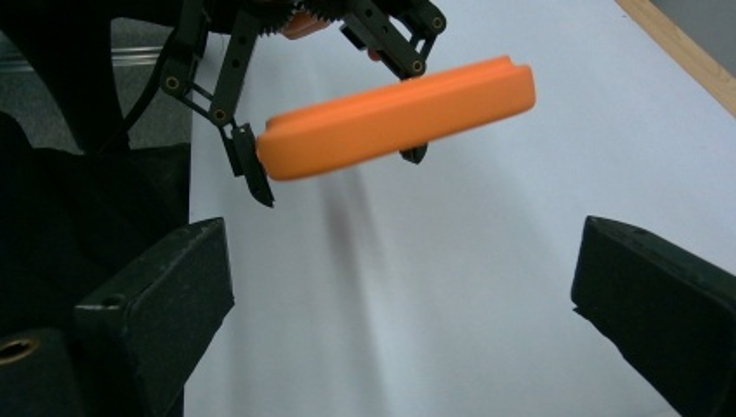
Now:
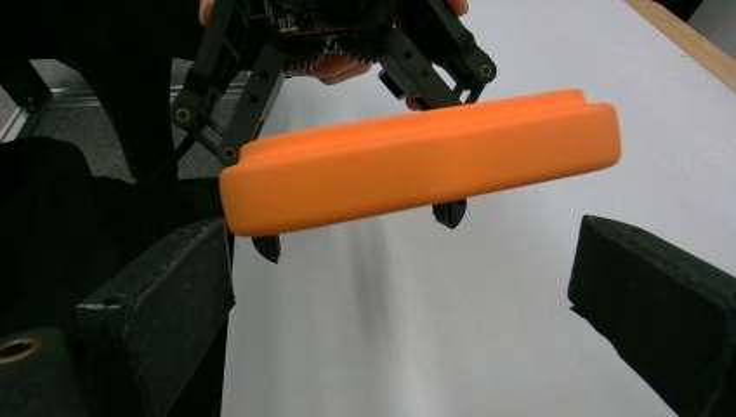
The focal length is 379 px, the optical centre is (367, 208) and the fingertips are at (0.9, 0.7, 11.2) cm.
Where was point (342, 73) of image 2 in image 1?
[306, 29]
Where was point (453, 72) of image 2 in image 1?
[409, 24]
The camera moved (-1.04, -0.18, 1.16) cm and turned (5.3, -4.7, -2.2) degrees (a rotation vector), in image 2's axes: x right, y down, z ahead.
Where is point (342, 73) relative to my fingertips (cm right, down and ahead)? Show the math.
Same point in image 1: (306, 29)
Lens distortion: too large to triangulate
Depth ≈ 21.3 cm
Right of the camera = (x - centre x) * depth / focal length = (342 - 367) * 21.3 / 379 = -1.4 cm
Down from the camera = (y - centre y) * depth / focal length = (73 - 208) * 21.3 / 379 = -7.6 cm
Offset = (right, down, depth) - fingertips = (-1.4, -7.6, 21.3) - (0.9, 0.7, 11.2) = (-2.3, -8.3, 10.1) cm
Between the fingers? no
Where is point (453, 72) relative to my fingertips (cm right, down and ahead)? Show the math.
Same point in image 1: (409, 24)
Lens distortion: small
With the camera's turn undone = (409, 24) rotated by (-5.3, 4.7, 2.2) degrees = (445, 66)
Disparity in x = 445 - 453 = -8 px, too small to triangulate
Depth ≈ 16.3 cm
Right of the camera = (x - centre x) * depth / focal length = (453 - 367) * 16.3 / 379 = 3.7 cm
Down from the camera = (y - centre y) * depth / focal length = (72 - 208) * 16.3 / 379 = -5.8 cm
Offset = (right, down, depth) - fingertips = (3.7, -5.8, 16.3) - (0.9, 0.7, 11.2) = (2.8, -6.5, 5.1) cm
Between the fingers? no
